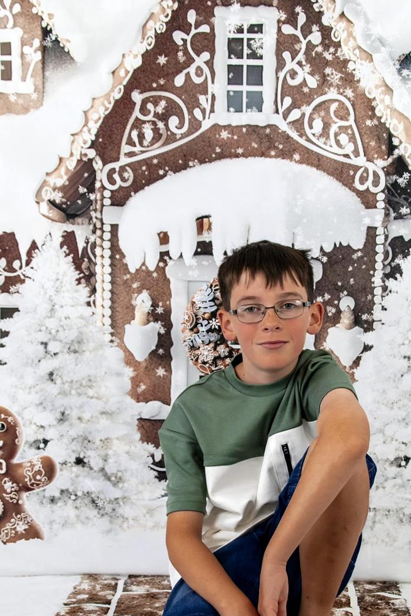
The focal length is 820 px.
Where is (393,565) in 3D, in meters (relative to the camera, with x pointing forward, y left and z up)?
(2.43, -0.57, -0.78)

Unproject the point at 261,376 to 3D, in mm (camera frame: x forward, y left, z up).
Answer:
(1906, -132, -160)

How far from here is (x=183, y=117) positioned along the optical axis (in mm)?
2463

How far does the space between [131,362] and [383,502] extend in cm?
88

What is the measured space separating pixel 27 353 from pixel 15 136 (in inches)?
25.6

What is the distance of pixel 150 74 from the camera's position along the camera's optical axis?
245 centimetres

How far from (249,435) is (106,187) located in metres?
1.00

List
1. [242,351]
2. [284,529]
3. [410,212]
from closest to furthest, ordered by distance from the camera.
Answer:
[284,529] < [242,351] < [410,212]

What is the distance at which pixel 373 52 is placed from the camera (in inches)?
94.5

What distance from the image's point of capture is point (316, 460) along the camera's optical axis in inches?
62.9

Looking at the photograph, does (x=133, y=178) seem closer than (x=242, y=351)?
No

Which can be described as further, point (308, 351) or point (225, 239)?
point (225, 239)

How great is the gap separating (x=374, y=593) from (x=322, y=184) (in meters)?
1.21

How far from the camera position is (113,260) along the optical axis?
251 cm

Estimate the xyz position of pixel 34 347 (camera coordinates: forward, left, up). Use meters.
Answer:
(2.50, 0.52, -0.12)

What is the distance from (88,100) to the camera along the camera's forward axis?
8.09 ft

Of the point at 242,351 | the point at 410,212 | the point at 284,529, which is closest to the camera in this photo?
the point at 284,529

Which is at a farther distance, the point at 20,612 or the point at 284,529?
the point at 20,612

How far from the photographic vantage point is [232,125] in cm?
246

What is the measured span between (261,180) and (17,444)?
3.61 ft

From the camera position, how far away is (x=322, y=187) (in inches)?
96.2

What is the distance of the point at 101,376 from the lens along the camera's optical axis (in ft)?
8.21

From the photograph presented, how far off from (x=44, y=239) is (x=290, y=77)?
0.88 m
